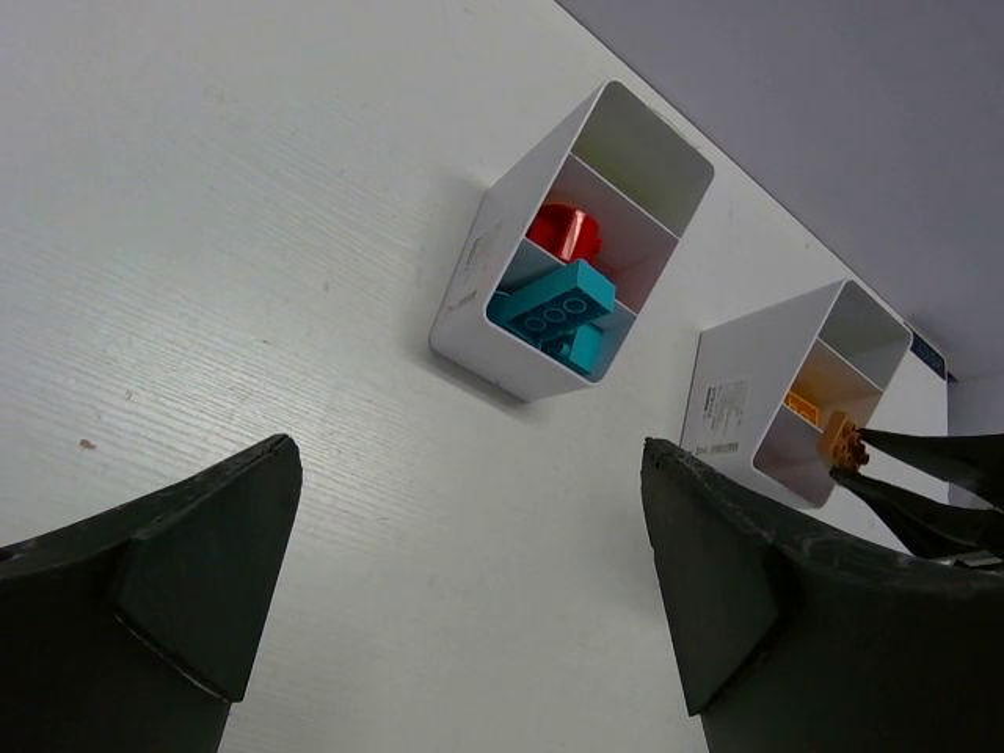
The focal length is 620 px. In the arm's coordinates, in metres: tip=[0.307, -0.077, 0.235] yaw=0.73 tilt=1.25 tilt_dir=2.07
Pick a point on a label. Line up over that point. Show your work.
Label: at (723, 411)
Where the gripper would land: (248, 512)
Gap right in the image ≈ 0.340 m
Gap up in the image ≈ 0.090 m
Image right, in the arm's axes = (cos(yaw), sin(yaw)) = (cos(0.73), sin(0.73)) = (0.745, 0.667)
Image up, in the arm's axes = (-sin(yaw), cos(yaw)) = (-0.667, 0.745)
Move = gap right × image right + gap up × image up = 0.340 × (0.745, 0.667) + 0.090 × (-0.667, 0.745) = (0.193, 0.294) m
Target = tip + move = (0.307, -0.077) + (0.193, 0.294) = (0.500, 0.217) m
Distance to move = √(0.193² + 0.294²) = 0.352 m
Lined up before moving (within 0.02 m)? 0.352 ≥ 0.02, so no
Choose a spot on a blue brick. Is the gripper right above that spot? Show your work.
Blue brick: at (570, 297)
Where the gripper would land: (248, 512)
Gap right in the image ≈ 0.137 m
Gap up in the image ≈ 0.118 m
Image right, in the arm's axes = (cos(yaw), sin(yaw)) = (cos(0.73), sin(0.73)) = (0.745, 0.667)
Image up, in the arm's axes = (-sin(yaw), cos(yaw)) = (-0.667, 0.745)
Move = gap right × image right + gap up × image up = 0.137 × (0.745, 0.667) + 0.118 × (-0.667, 0.745) = (0.023, 0.179) m
Target = tip + move = (0.307, -0.077) + (0.023, 0.179) = (0.330, 0.102) m
Distance to move = √(0.023² + 0.179²) = 0.180 m
Lined up (within 0.02 m)? 0.180 ≥ 0.02, so no
